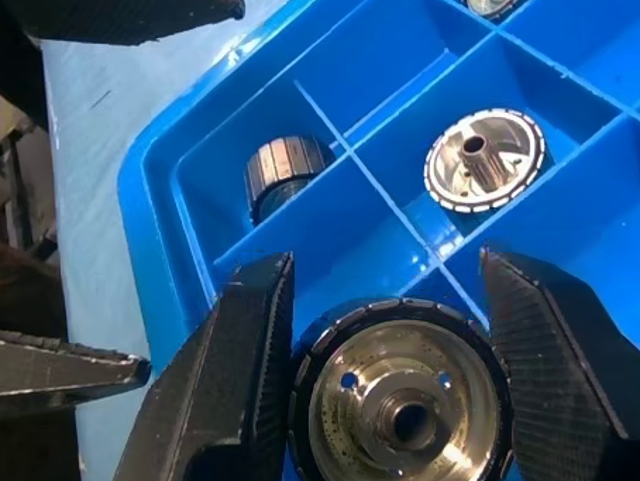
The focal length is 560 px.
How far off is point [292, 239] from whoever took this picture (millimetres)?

175 mm

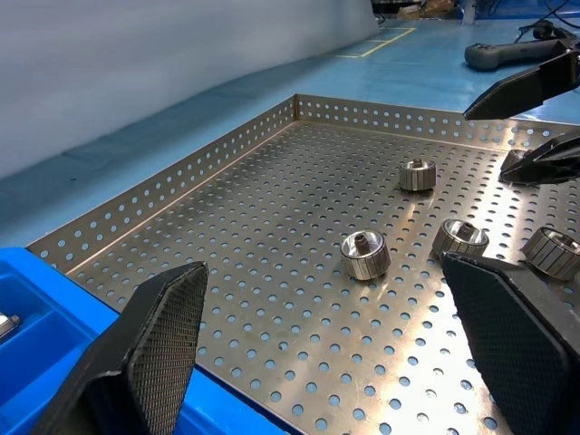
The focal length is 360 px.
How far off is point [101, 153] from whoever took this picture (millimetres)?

491 mm

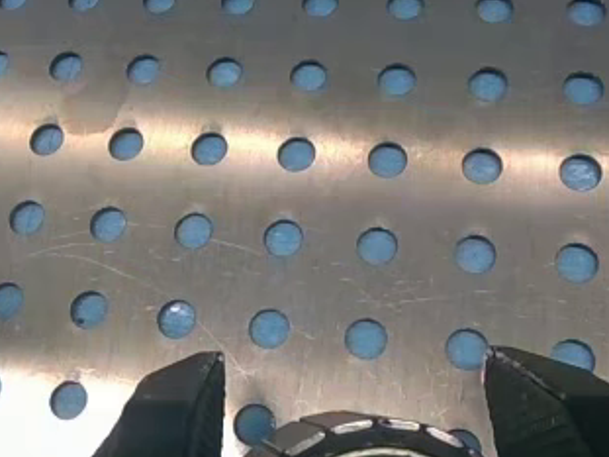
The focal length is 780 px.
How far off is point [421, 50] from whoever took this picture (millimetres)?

149 mm

